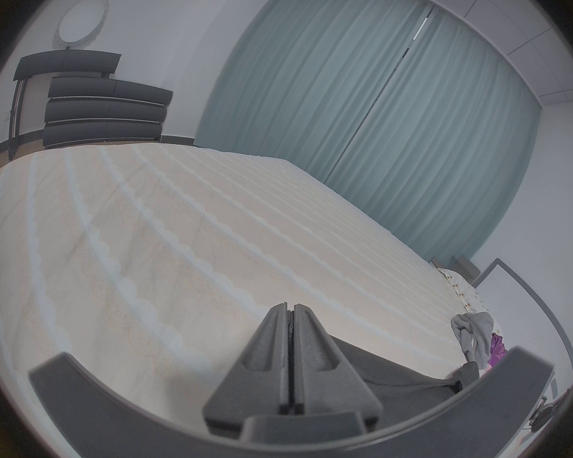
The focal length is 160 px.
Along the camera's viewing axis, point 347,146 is 47.6 inches out.
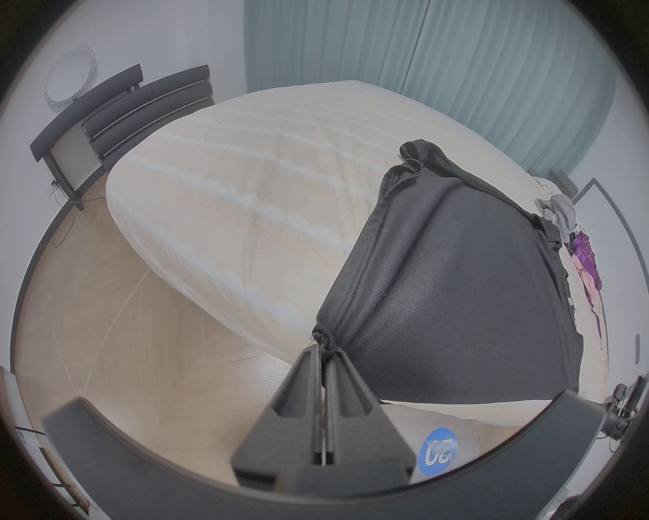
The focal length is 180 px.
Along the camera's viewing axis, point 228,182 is 6.8 inches out.
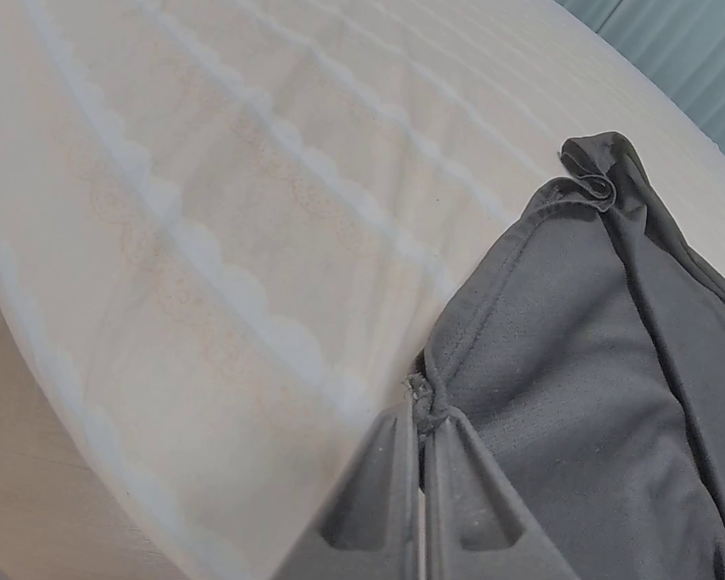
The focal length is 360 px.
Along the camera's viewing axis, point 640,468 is 5.6 inches out.
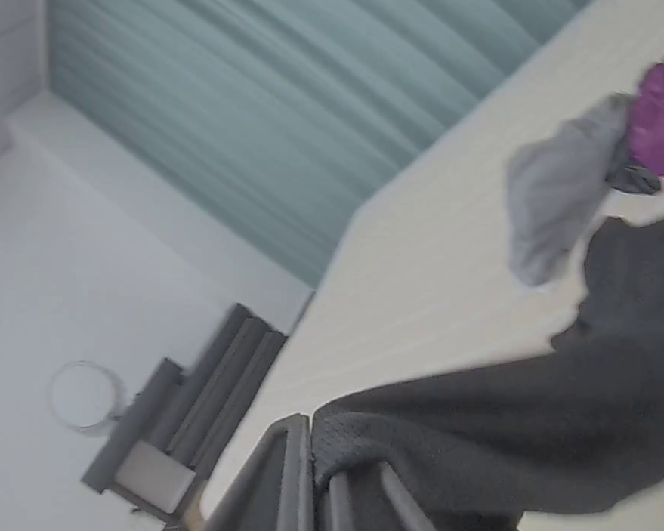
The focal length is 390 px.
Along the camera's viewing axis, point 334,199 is 93.1 inches out.
